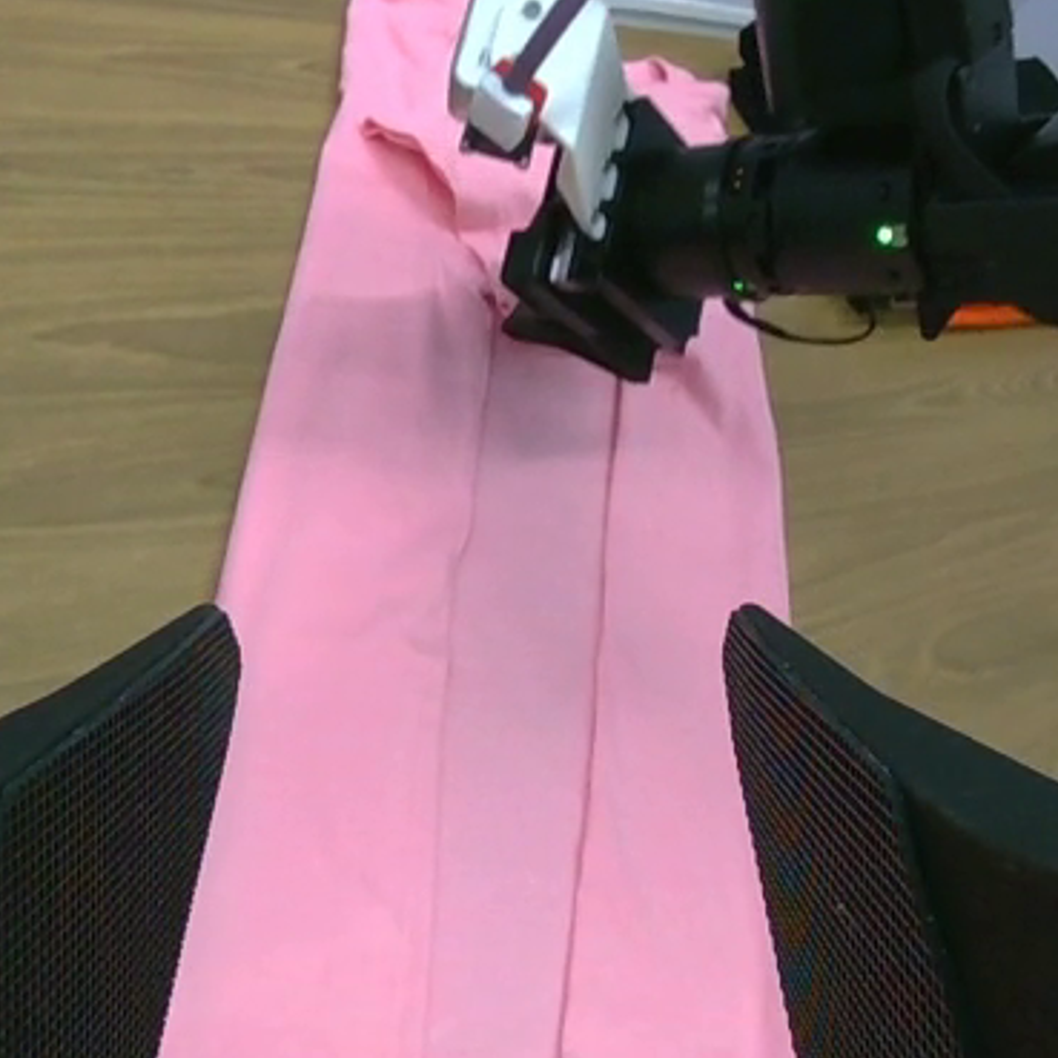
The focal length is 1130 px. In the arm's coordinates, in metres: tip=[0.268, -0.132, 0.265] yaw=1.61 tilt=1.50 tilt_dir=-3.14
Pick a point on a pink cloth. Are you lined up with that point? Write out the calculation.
Pink cloth: pixel (477, 936)
Where the gripper would land if it went straight down: (190, 984)
Offset right in the image ≈ 0.094 m
Offset up in the image ≈ 0.022 m
Image right, in the arm's axes = (cos(yaw), sin(yaw)) = (cos(1.61), sin(1.61)) = (-0.039, 0.999)
Image up, in the arm's axes = (-sin(yaw), cos(yaw)) = (-0.999, -0.039)
Move = offset right × image right + offset up × image up = 0.094 × (-0.039, 0.999) + 0.022 × (-0.999, -0.039) = (-0.026, 0.093) m
Target = tip + move = (0.268, -0.132) + (-0.026, 0.093) = (0.242, -0.039) m
Distance to move = √((-0.026)² + 0.093²) = 0.097 m
Lined up (within 0.02 m)? 0.097 ≥ 0.02, so no
